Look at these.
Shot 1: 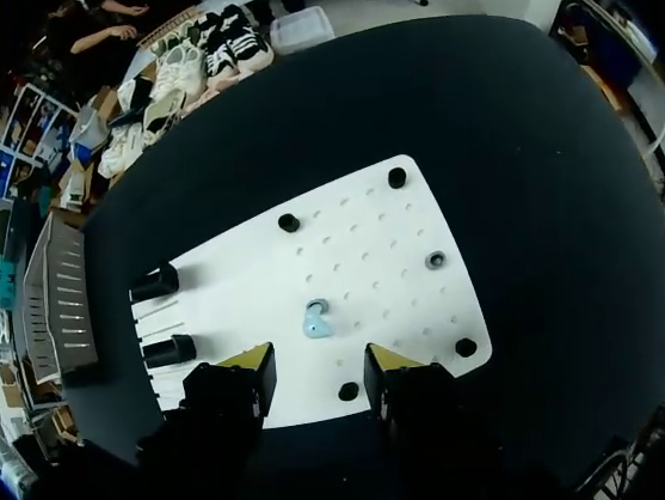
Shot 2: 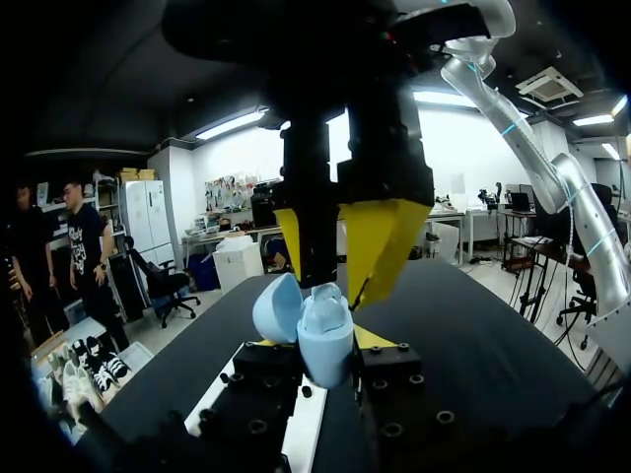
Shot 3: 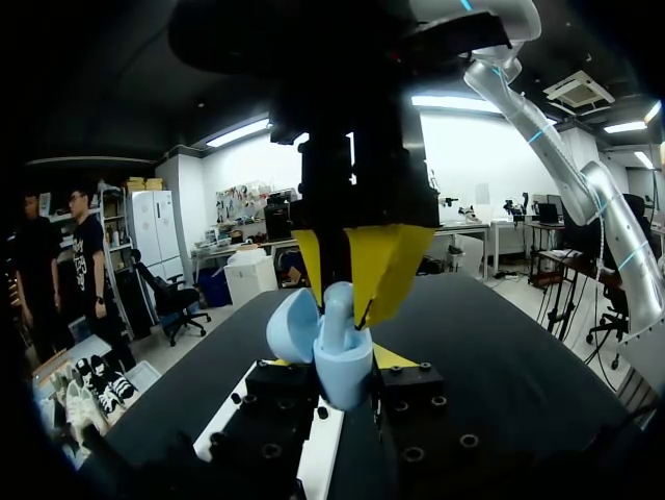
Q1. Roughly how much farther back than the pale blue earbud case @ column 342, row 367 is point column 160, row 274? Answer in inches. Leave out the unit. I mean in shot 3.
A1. 88.0

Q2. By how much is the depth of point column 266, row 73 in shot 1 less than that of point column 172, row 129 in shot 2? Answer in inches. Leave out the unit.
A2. 86.6

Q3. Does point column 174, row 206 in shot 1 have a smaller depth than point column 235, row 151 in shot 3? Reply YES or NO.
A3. YES

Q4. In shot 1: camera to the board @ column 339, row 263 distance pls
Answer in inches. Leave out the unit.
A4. 6.5

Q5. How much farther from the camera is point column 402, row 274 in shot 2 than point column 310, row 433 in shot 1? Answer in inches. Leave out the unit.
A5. 16.0

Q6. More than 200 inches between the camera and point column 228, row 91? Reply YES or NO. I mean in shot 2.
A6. NO

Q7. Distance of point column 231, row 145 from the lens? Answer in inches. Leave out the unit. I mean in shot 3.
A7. 119.4

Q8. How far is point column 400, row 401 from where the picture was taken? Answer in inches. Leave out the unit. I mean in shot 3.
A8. 2.6

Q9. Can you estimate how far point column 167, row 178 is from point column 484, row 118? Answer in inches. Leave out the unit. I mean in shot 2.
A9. 221.8

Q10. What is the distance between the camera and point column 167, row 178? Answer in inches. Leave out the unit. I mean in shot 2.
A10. 103.1

